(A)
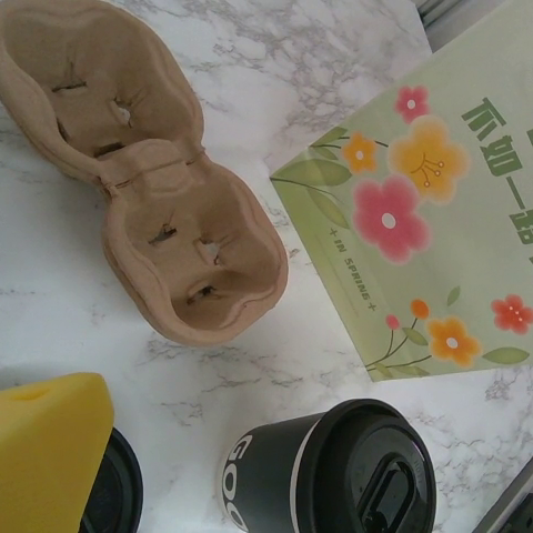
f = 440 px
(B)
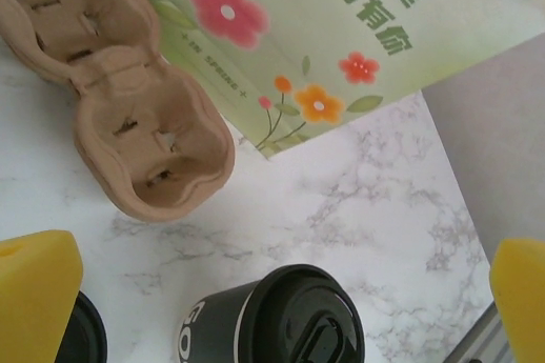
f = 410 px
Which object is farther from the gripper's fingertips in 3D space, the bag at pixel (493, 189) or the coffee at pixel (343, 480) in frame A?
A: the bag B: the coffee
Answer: A
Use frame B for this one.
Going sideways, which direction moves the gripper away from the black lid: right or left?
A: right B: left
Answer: A
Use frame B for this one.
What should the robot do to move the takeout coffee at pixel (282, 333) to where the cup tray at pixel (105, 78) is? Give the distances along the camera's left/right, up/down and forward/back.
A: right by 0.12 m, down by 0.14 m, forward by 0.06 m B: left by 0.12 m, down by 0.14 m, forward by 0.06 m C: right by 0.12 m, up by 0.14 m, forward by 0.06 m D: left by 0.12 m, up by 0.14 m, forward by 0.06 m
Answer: D
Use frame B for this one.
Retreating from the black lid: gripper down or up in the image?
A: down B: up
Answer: B
